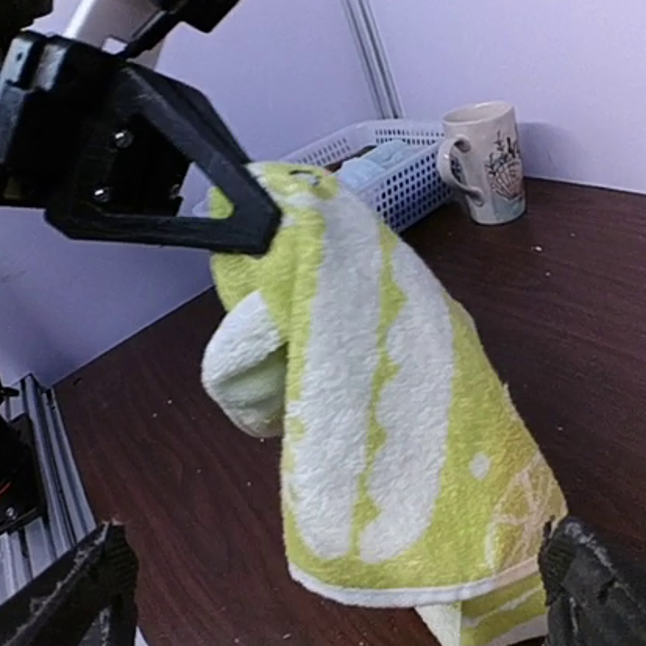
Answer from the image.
The left/right displacement of the towel at 422,495 relative to the tool tip is 25 mm to the right.
